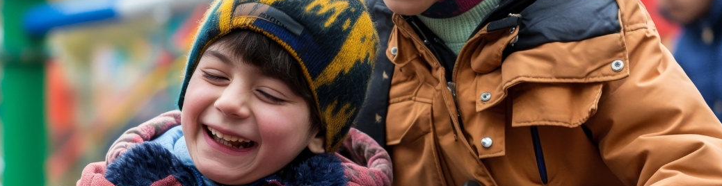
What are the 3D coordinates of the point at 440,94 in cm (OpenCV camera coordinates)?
(13, 0, 178)

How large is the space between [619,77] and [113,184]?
2.38 feet

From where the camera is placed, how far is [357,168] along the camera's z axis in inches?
64.0

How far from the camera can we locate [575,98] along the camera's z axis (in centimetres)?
162

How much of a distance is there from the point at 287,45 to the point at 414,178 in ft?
1.45

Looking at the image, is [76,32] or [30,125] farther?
[76,32]

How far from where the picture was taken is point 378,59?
1908 mm

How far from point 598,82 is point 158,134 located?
2.20ft

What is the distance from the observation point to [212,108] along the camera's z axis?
1500mm

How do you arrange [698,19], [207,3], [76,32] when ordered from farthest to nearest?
[76,32] → [207,3] → [698,19]

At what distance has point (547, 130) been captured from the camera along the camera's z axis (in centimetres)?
169

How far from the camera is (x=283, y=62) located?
1.50 m

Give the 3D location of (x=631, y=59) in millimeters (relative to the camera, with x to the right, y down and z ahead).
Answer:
(399, -50, 1652)

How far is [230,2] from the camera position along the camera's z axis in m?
1.52

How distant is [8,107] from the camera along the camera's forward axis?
16.7 feet

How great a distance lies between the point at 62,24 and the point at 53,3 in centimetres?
32

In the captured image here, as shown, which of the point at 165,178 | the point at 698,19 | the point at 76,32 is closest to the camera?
the point at 165,178

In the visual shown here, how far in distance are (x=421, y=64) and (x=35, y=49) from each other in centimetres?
366

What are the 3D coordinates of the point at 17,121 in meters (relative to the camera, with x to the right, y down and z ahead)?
(-1.64, 0.14, 5.09)

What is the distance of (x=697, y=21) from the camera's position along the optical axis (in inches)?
133

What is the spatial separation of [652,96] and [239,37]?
0.59m

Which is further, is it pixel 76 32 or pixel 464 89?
pixel 76 32

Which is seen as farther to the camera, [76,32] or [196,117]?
[76,32]
